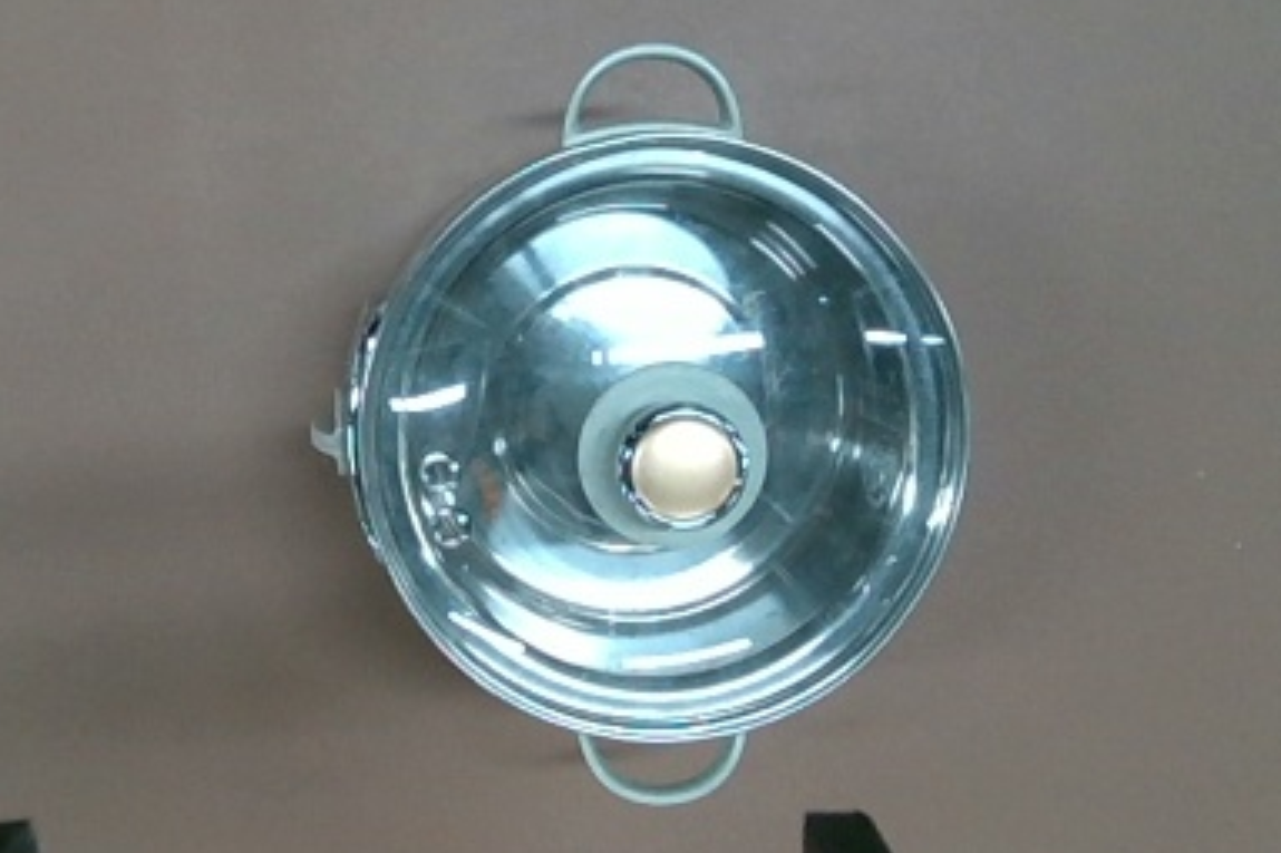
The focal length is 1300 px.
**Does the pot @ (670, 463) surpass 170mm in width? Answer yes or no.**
yes

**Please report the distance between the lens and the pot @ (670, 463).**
Close to 18.4in.

